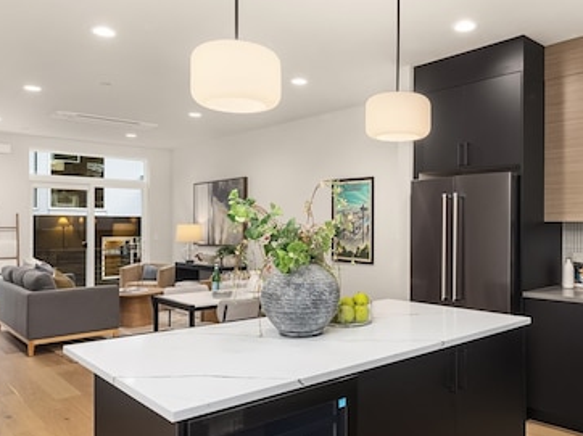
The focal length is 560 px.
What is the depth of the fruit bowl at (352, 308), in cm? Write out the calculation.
Edge pixels: (333, 319), (370, 319)
Physical size: about 16.7 cm
Size in pixels = 370 - 333 = 37 px
Depth = focal length * physical size / size in pixels = 560 * 16.7 / 37 = 252.8 cm
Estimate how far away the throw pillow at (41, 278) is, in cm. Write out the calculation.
Edge pixels: (22, 280), (54, 280)
Physical size: about 32.6 cm
Size in pixels = 54 - 22 = 32 px
Depth = focal length * physical size / size in pixels = 560 * 32.6 / 32 = 570.5 cm
